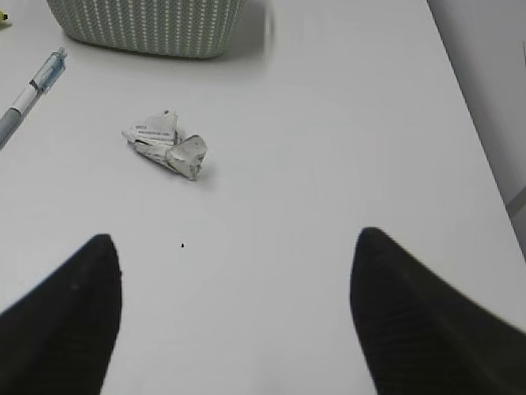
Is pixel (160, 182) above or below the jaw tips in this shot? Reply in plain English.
In the shot, pixel (160, 182) is above the jaw tips.
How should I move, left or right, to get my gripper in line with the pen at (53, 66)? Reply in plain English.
The lateral correction needed for the pen at (53, 66) is to the left.
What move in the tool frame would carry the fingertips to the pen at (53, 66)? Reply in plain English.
The hand-frame displacement from the fingertips to the pen at (53, 66) is 17.0 centimetres to the left, 3.6 centimetres down and 37.4 centimetres forward.
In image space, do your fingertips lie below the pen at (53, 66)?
Yes.
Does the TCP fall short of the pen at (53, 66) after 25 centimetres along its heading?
yes
